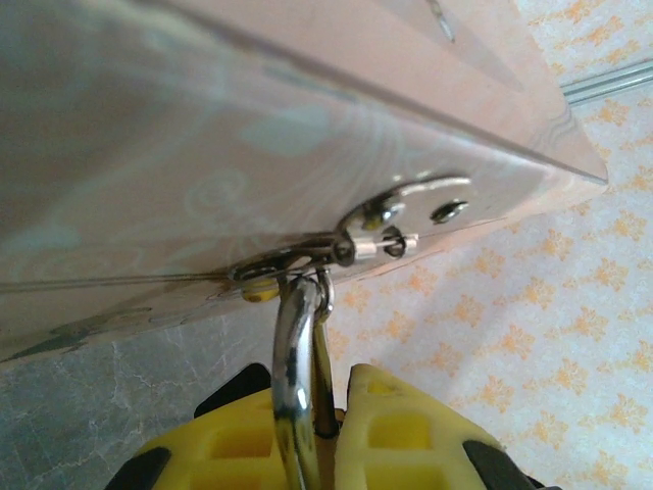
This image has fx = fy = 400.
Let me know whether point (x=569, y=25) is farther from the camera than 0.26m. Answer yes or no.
yes
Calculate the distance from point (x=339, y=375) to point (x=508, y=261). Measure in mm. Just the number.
368
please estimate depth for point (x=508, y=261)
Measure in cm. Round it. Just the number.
72
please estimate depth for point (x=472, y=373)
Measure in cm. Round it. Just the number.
68
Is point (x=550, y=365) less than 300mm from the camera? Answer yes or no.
no
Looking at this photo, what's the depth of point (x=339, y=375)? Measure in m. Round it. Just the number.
0.72
